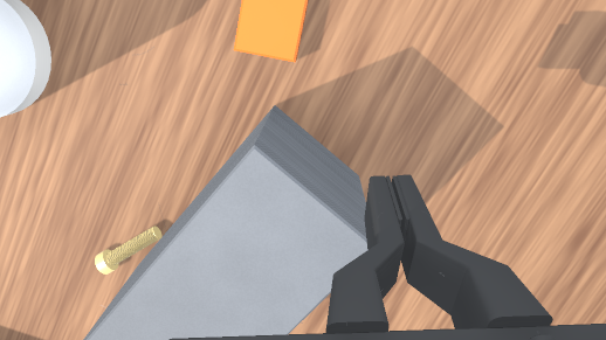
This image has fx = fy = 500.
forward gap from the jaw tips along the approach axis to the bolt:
3.1 inches
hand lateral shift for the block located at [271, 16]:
left: 1.1 inches
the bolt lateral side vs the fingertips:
left
